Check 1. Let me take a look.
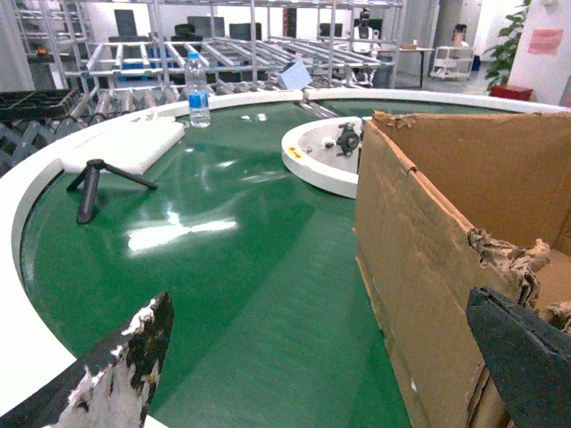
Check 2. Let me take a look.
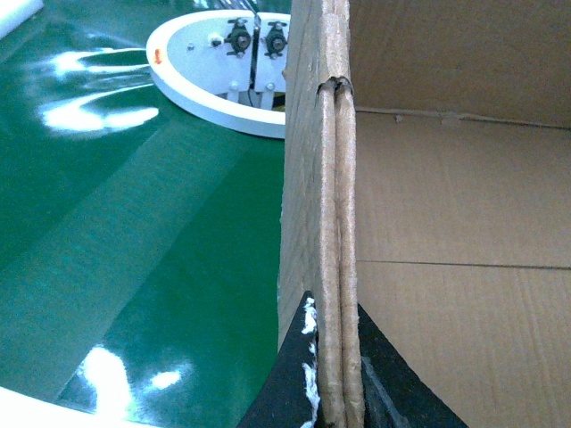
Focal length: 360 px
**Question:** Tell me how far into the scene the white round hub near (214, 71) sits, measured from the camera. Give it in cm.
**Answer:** 80.7

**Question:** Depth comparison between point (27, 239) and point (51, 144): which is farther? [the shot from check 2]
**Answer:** point (51, 144)

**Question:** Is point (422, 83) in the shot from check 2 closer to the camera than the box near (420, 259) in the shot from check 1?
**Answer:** no

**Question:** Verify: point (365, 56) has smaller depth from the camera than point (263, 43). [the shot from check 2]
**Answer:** yes

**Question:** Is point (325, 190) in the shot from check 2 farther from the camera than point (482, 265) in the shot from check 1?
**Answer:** no

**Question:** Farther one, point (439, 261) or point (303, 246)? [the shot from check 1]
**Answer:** point (303, 246)

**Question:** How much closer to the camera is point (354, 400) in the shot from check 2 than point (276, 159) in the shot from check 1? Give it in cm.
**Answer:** 82.3

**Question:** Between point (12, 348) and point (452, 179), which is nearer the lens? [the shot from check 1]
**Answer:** point (12, 348)

